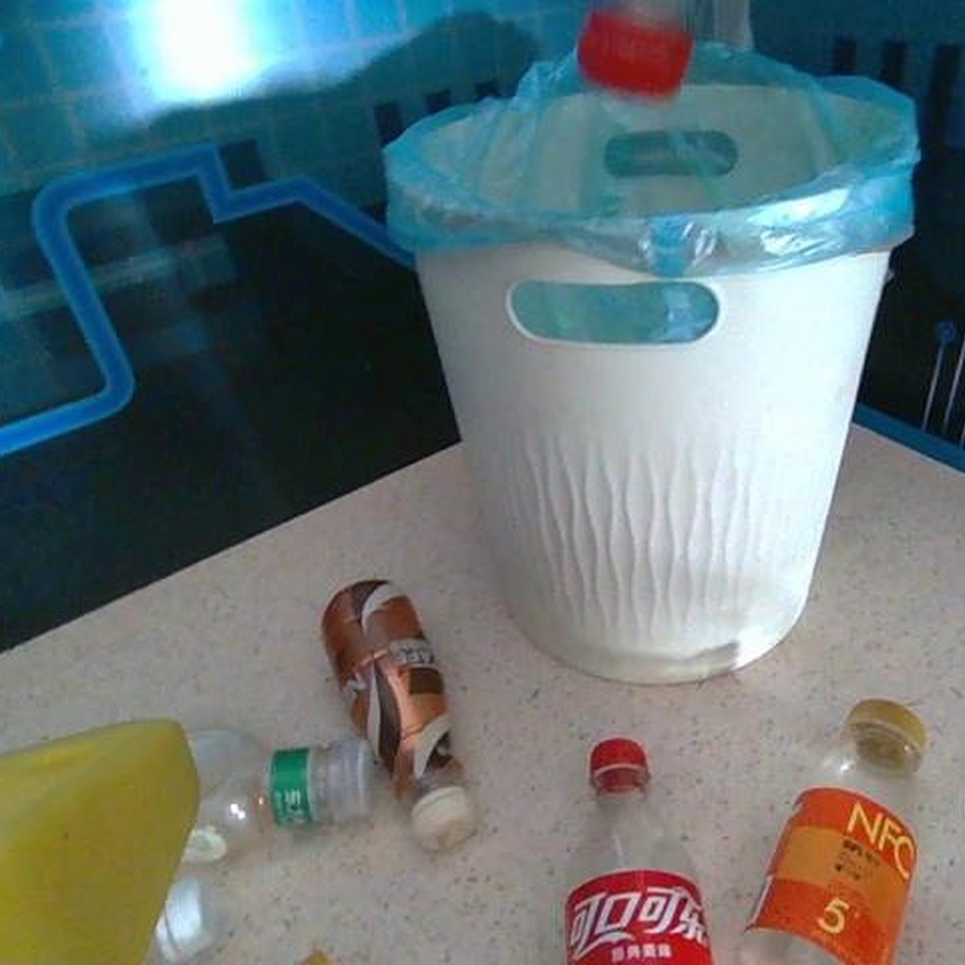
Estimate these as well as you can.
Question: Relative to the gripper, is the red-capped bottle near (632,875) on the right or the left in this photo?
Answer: right

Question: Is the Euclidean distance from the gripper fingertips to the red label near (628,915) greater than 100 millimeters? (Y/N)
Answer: Y

